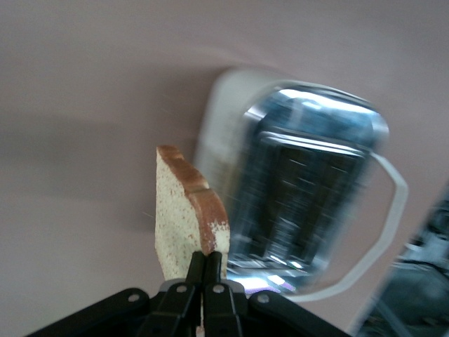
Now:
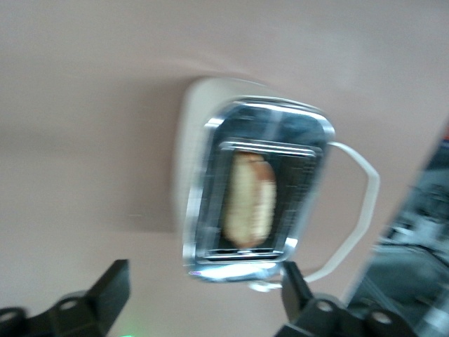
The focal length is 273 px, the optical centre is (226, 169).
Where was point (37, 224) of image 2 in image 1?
[44, 218]
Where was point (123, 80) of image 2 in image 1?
[147, 66]
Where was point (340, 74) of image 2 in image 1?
[376, 73]
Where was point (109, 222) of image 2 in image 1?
[121, 220]
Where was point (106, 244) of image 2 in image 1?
[116, 244]
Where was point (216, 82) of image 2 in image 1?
[248, 73]
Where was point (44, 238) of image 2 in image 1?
[50, 234]
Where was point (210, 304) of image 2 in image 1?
hidden
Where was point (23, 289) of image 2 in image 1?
[24, 288]
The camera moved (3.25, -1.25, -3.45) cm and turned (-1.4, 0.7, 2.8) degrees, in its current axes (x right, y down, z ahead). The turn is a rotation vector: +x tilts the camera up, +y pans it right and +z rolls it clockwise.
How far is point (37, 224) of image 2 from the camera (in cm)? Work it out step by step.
Match in image 1: (44, 218)
Lens distortion: small
Corrected for the turn = (44, 218) rotated by (1.4, -0.7, -2.8) degrees = (42, 220)
Disparity in x = 42 - 37 = 5 px, too small to triangulate
Depth by eye ≈ 45.1 cm
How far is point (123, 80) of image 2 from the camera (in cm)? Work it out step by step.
Match in image 1: (147, 66)
Lens distortion: small
Corrected for the turn = (147, 66) rotated by (1.4, -0.7, -2.8) degrees = (137, 62)
Disparity in y = 62 - 80 = -18 px
Pixels from centre = 62 - 169 = -107 px
Depth = (focal length * move down - pixels from centre * move ahead) / disparity = (273 * (-1.25) - (-107) * (-3.45)) / (-18) = (-341.25 - 369.15) / (-18) = -710.4 / (-18) = 39.5 cm
